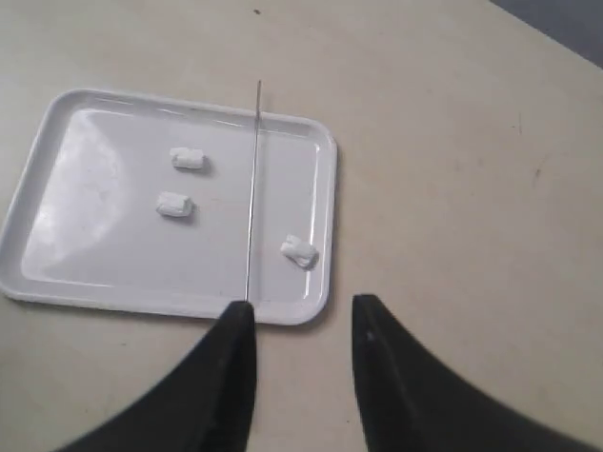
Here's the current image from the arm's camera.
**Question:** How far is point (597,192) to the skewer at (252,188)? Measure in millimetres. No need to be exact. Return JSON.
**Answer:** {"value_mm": 341}

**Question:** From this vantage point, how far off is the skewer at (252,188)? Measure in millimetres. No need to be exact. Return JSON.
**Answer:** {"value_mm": 423}

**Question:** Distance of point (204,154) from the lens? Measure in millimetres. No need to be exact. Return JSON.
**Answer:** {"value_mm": 431}

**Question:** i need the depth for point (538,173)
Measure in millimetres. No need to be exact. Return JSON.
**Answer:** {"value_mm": 471}

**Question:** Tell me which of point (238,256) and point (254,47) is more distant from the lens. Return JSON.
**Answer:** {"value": "point (254,47)"}

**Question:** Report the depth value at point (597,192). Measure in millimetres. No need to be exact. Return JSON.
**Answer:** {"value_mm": 470}

